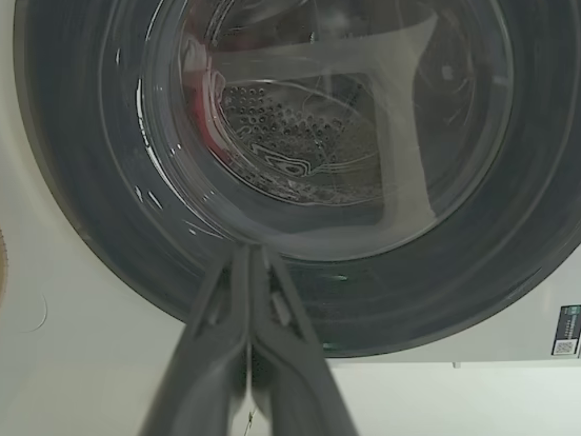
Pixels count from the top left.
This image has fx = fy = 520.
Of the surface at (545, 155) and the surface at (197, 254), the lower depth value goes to the surface at (545, 155).
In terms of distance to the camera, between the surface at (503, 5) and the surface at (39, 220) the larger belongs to the surface at (39, 220).
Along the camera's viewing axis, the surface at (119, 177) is 418 millimetres out.
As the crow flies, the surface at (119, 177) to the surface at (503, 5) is 311 millimetres.
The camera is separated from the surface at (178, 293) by 447 millimetres.
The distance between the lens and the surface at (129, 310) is 505 millimetres.
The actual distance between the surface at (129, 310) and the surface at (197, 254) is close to 110 millimetres.
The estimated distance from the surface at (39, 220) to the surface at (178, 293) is 146 millimetres.
